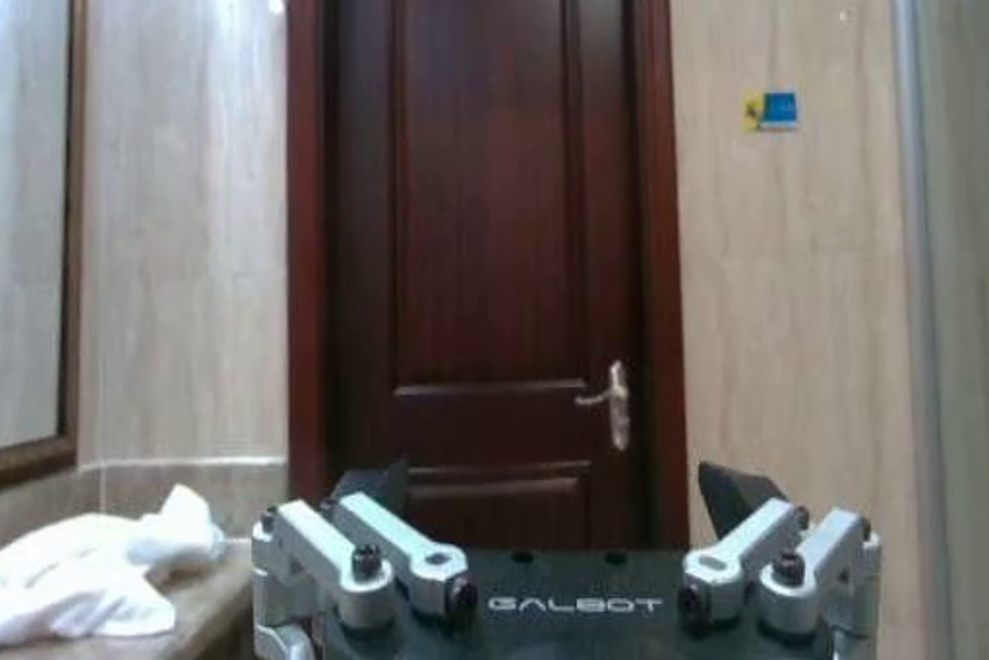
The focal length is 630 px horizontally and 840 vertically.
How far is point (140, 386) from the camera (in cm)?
128.8
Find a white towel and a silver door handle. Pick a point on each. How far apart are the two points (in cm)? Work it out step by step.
White towel: at (74, 577), depth ≈ 89.5 cm
Silver door handle: at (620, 397), depth ≈ 140.0 cm
Gap in the image plane ≈ 86.3 cm
Depth gap = 140.0 − 89.5 = 50.5 cm
Straight-line distance = √(gap in the image plane² + depth gap²) = √(86.3² + 50.5²) = 100.0 cm
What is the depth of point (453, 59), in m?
1.473
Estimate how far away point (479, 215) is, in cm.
144.9
